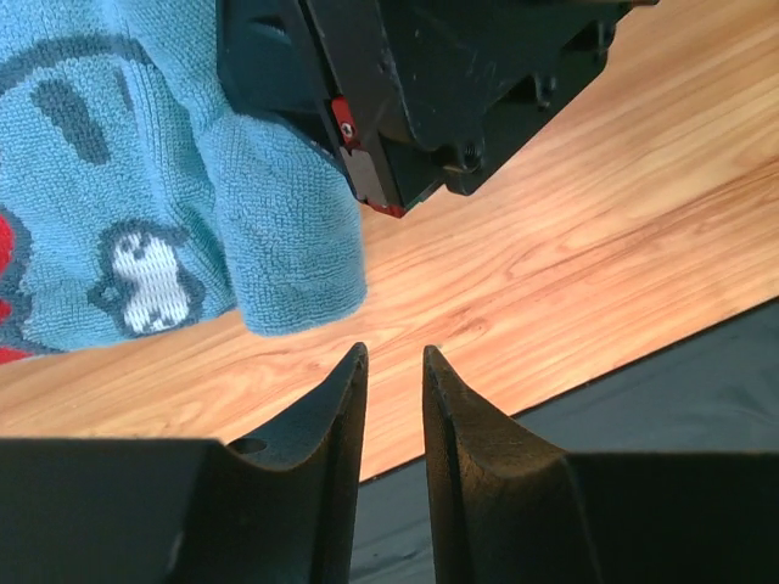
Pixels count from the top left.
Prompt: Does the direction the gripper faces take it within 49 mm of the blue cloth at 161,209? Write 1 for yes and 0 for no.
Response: 0

